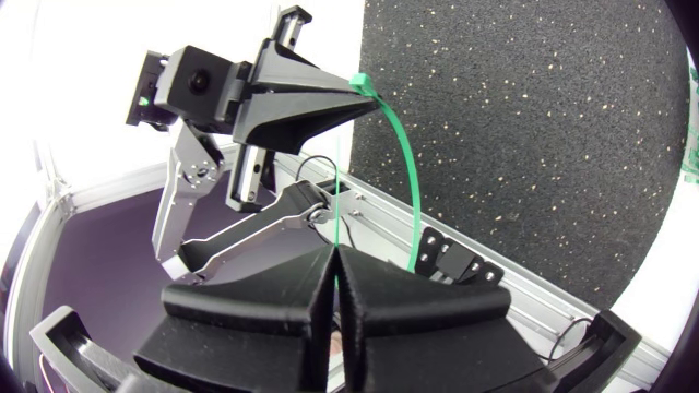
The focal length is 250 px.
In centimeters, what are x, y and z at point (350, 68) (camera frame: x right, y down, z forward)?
(2.3, -24.5, 48.4)

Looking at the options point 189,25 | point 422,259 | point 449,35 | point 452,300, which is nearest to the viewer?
point 452,300

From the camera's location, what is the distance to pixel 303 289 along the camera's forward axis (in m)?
0.05

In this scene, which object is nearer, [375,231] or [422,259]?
[422,259]

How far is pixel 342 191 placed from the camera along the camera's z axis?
50.9 centimetres

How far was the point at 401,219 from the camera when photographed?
0.44 m

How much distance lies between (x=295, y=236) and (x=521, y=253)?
188.1 cm

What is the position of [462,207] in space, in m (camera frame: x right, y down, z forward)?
(0.198, 0.038, 0.363)

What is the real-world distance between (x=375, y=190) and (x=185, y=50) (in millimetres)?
423

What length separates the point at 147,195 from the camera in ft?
6.88

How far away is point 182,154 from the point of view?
0.21m

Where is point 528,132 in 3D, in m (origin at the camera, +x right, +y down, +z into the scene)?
(0.250, -0.068, 0.255)

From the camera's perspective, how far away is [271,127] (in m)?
0.15

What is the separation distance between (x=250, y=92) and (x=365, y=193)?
1.207 feet

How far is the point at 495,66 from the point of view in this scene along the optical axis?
26.3 centimetres

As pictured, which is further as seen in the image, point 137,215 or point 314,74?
point 137,215

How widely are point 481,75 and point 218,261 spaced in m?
0.48

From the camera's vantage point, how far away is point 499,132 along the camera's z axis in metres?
0.29

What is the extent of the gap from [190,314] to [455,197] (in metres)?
0.40

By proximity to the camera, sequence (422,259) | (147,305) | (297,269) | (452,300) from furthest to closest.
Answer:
(147,305) → (422,259) → (297,269) → (452,300)

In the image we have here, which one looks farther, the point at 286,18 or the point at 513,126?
the point at 513,126

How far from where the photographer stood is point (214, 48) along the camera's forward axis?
0.57 m

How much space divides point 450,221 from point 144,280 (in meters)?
1.84
